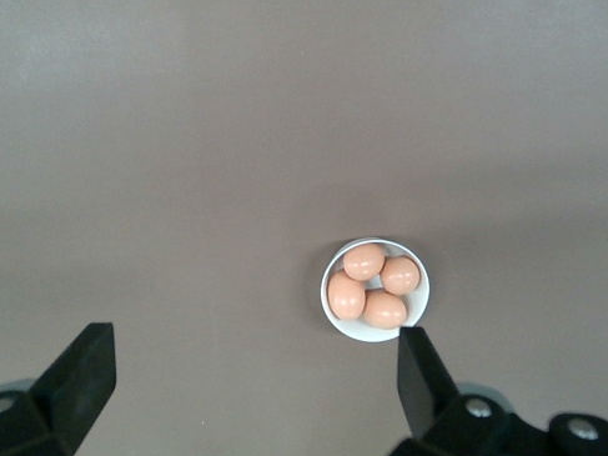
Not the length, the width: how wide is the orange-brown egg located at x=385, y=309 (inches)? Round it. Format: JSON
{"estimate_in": 2}

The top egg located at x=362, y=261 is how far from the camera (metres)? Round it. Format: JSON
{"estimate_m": 0.51}

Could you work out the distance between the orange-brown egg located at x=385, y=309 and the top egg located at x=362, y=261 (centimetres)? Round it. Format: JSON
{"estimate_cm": 6}

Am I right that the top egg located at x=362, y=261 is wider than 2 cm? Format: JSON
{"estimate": true}

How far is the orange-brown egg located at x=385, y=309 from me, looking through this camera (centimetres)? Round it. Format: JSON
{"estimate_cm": 52}

